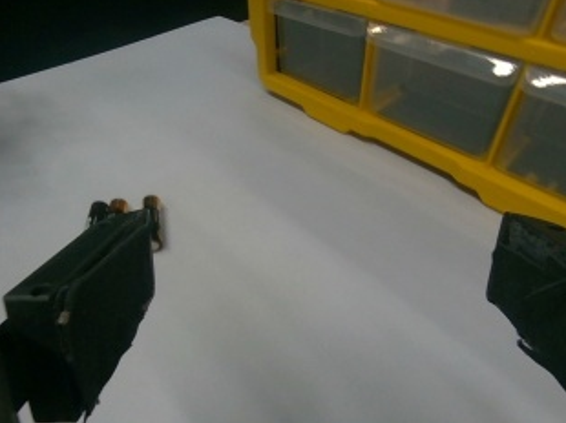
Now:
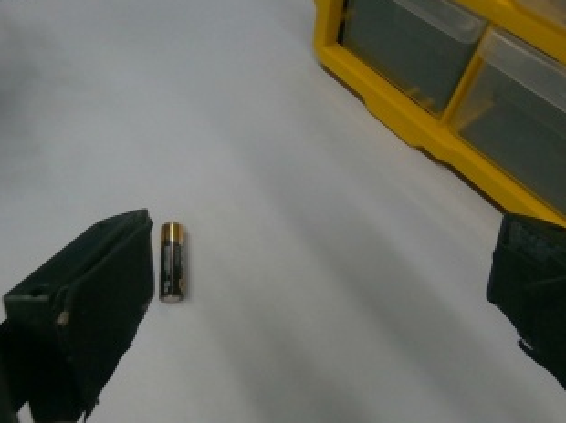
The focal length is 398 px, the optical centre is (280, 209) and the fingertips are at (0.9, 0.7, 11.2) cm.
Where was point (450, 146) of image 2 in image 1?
[371, 122]
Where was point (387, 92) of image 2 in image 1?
[320, 96]
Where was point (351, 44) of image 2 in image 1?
[289, 71]
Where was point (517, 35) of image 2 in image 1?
[387, 22]
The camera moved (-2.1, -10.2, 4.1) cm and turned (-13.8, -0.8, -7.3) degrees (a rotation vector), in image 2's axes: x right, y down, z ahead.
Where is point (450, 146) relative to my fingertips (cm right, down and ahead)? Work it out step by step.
Match in image 1: (371, 122)
Lens distortion: small
Without the rotation = (371, 122) rotated by (13.8, 0.8, 7.3) degrees = (403, 28)
Parallax in y = 28 - 146 = -118 px
Pixels from centre = 28 - 209 = -181 px
Depth = (focal length * move down - pixels from centre * move ahead) / parallax = (398 * (-10.2) - (-181) * 4.1) / (-118) = (-4059.6 - (-742.1)) / (-118) = -3317.5 / (-118) = 28.1 cm
Right of the camera = (x - centre x) * depth / focal length = (450 - 280) * 28.1 / 398 = 12.0 cm
Down from the camera = (y - centre y) * depth / focal length = (146 - 209) * 28.1 / 398 = -4.4 cm
From the fingertips = (right, down, depth) - fingertips = (12.0, -4.4, 28.1) - (0.9, 0.7, 11.2) = (11.1, -5.1, 16.9) cm
Between the fingers? no
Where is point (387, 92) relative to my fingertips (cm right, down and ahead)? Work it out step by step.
Match in image 1: (320, 96)
Lens distortion: small
Without the rotation = (320, 96) rotated by (13.8, 0.8, 7.3) degrees = (352, -10)
Parallax in y = -10 - 92 = -102 px
Pixels from centre = -10 - 209 = -219 px
Depth = (focal length * move down - pixels from centre * move ahead) / parallax = (398 * (-10.2) - (-219) * 4.1) / (-102) = (-4059.6 - (-897.9)) / (-102) = -3161.7 / (-102) = 31.0 cm
Right of the camera = (x - centre x) * depth / focal length = (387 - 280) * 31.0 / 398 = 8.3 cm
Down from the camera = (y - centre y) * depth / focal length = (92 - 209) * 31.0 / 398 = -9.1 cm
From the fingertips = (right, down, depth) - fingertips = (8.3, -9.1, 31.0) - (0.9, 0.7, 11.2) = (7.4, -9.8, 19.8) cm
Between the fingers? no
